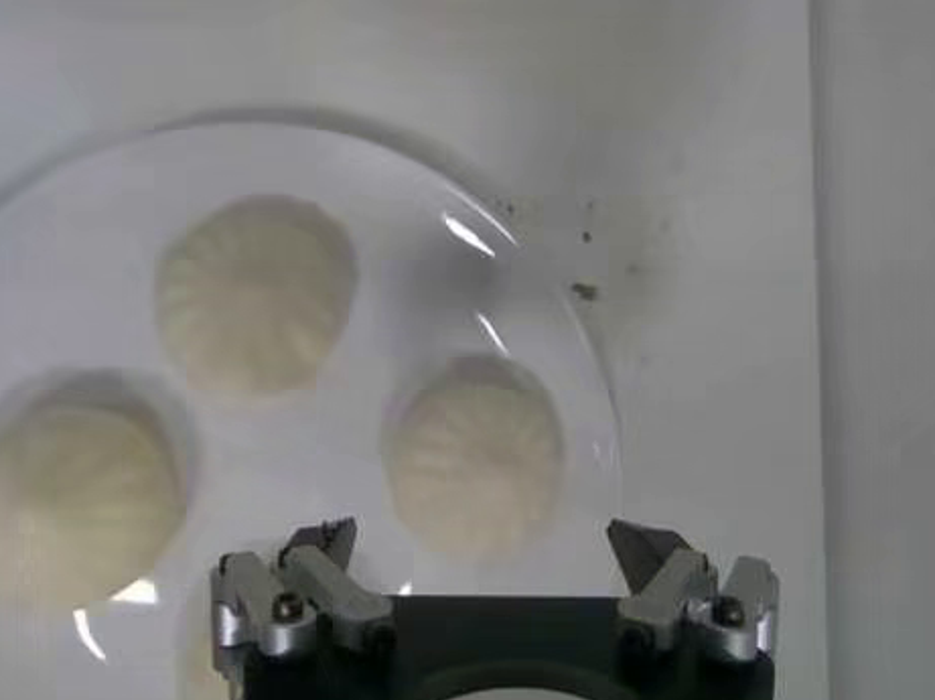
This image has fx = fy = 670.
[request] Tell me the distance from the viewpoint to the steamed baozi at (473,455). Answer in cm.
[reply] 32.1 cm
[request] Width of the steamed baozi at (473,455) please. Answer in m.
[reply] 0.093 m
